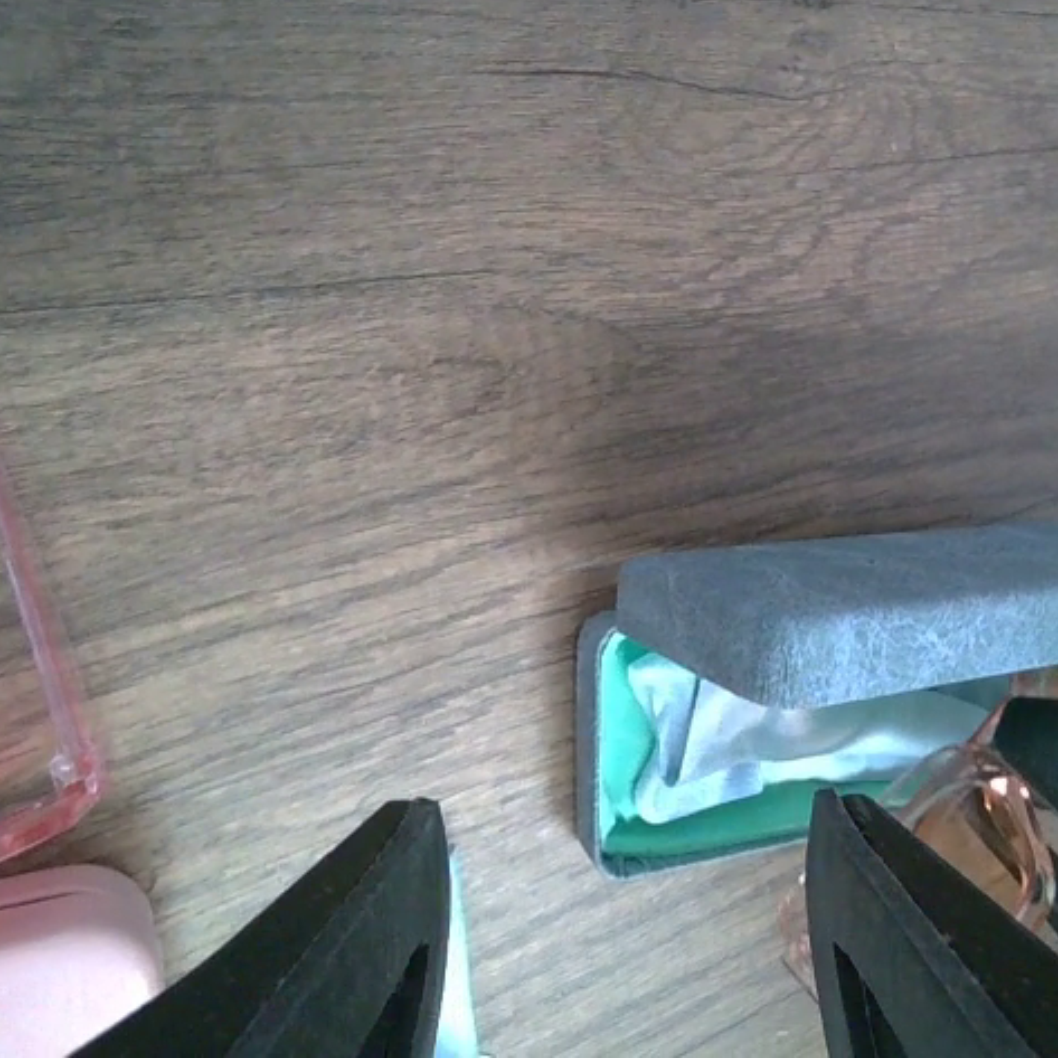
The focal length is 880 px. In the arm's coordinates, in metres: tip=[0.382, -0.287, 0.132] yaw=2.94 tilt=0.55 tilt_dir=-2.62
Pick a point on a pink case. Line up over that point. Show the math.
Pink case: at (30, 962)
Where the gripper would land: (412, 639)
Gap right in the picture ≈ -0.074 m
Gap up in the picture ≈ -0.046 m
Picture right, in the arm's axes = (cos(yaw), sin(yaw)) = (cos(2.94), sin(2.94)) = (-0.980, 0.200)
Picture up, in the arm's axes = (-sin(yaw), cos(yaw)) = (-0.200, -0.980)
Move = gap right × picture right + gap up × picture up = -0.074 × (-0.980, 0.200) + (-0.046) × (-0.200, -0.980) = (0.082, 0.030) m
Goal = tip + move = (0.382, -0.287) + (0.082, 0.030) = (0.464, -0.257) m
Length of the move = √(0.082² + 0.030²) = 0.087 m
Lined up to begin with (within 0.02 m)? 0.087 ≥ 0.02, so no
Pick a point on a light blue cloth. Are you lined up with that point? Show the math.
Light blue cloth: at (728, 745)
Where the gripper would land: (412, 639)
Gap right in the picture ≈ 0.080 m
Gap up in the picture ≈ -0.035 m
Picture right, in the arm's axes = (cos(yaw), sin(yaw)) = (cos(2.94), sin(2.94)) = (-0.980, 0.200)
Picture up, in the arm's axes = (-sin(yaw), cos(yaw)) = (-0.200, -0.980)
Move = gap right × picture right + gap up × picture up = 0.080 × (-0.980, 0.200) + (-0.035) × (-0.200, -0.980) = (-0.071, 0.050) m
Goal = tip + move = (0.382, -0.287) + (-0.071, 0.050) = (0.311, -0.237) m
Length of the move = √((-0.071)² + 0.050²) = 0.087 m
Lined up (within 0.02 m)? 0.087 ≥ 0.02, so no
